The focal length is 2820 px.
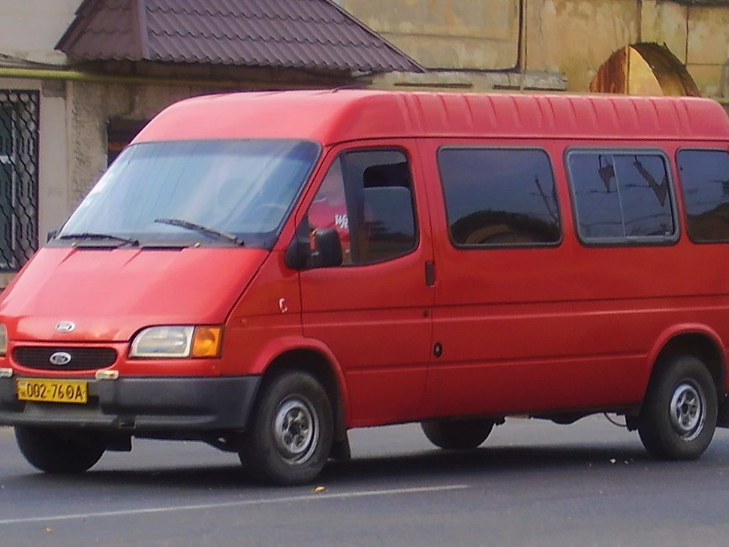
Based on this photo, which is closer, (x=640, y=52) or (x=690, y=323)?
(x=690, y=323)

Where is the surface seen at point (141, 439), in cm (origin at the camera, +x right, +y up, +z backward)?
(-163, -121, -2056)

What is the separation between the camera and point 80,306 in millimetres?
14580

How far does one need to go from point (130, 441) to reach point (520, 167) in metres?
3.12

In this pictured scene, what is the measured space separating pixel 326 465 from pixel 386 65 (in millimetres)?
15618

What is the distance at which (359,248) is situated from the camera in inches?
608

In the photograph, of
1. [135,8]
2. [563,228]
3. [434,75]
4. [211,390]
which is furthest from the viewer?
[434,75]

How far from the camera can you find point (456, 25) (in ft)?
118

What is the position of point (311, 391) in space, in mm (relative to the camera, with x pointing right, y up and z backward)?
(-283, -628, -14949)

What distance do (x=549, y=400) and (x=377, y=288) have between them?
2.01 m

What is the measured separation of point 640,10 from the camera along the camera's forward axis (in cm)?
3903

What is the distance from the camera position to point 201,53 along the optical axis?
30.5m

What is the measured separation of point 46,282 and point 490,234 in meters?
2.90

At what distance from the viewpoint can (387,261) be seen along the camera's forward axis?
15.6 metres

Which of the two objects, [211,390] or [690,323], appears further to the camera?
[690,323]

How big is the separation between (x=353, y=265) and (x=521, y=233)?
5.88 feet

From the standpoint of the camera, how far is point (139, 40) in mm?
29859

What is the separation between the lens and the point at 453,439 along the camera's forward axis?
19076 mm

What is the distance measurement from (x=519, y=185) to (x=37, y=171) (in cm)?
1513

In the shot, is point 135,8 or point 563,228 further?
point 135,8

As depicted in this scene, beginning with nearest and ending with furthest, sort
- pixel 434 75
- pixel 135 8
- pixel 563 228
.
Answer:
pixel 563 228 < pixel 135 8 < pixel 434 75

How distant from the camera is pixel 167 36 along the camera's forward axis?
3032cm

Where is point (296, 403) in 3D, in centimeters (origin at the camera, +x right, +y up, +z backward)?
(-36, -69, -1486)
